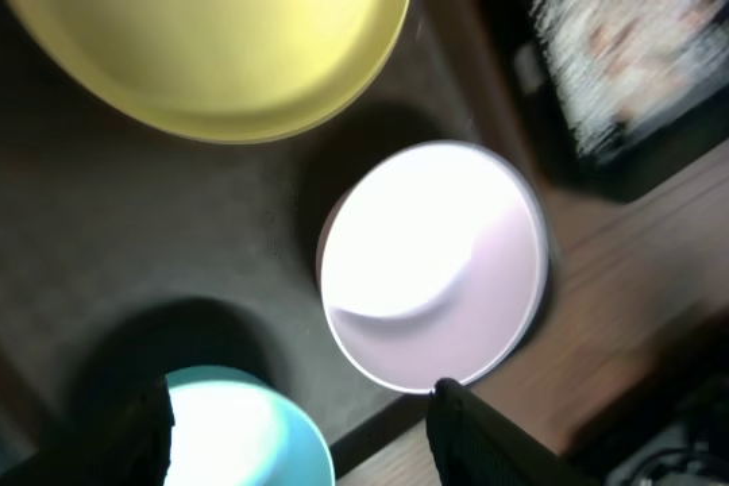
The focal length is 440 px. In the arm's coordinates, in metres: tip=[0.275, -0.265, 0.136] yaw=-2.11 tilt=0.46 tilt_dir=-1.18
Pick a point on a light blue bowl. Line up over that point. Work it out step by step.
Light blue bowl: pixel (249, 440)
Spot straight below the gripper: (222, 285)
Gap right in the image ≈ 0.013 m
Gap up in the image ≈ -0.086 m
Image right, in the arm's axes = (cos(yaw), sin(yaw)) = (cos(-2.11), sin(-2.11)) = (-0.513, -0.858)
Image up, in the arm's axes = (-sin(yaw), cos(yaw)) = (0.858, -0.513)
Move = gap right × image right + gap up × image up = 0.013 × (-0.513, -0.858) + (-0.086) × (0.858, -0.513) = (-0.080, 0.033) m
Goal = tip + move = (0.275, -0.265) + (-0.080, 0.033) = (0.195, -0.232) m
Distance to move = √((-0.080)² + 0.033²) = 0.087 m
Lined up already (within 0.02 m)? 0.087 ≥ 0.02, so no
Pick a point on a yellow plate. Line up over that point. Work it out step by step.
Yellow plate: pixel (224, 69)
Spot straight below the gripper: (222, 285)
Gap right in the image ≈ 0.000 m
Gap up in the image ≈ 0.106 m
Image right, in the arm's axes = (cos(yaw), sin(yaw)) = (cos(-2.11), sin(-2.11)) = (-0.513, -0.858)
Image up, in the arm's axes = (-sin(yaw), cos(yaw)) = (0.858, -0.513)
Move = gap right × image right + gap up × image up = 0.000 × (-0.513, -0.858) + 0.106 × (0.858, -0.513) = (0.091, -0.054) m
Goal = tip + move = (0.275, -0.265) + (0.091, -0.054) = (0.366, -0.319) m
Distance to move = √(0.091² + (-0.054)²) = 0.106 m
Lined up already (within 0.02 m)? 0.106 ≥ 0.02, so no
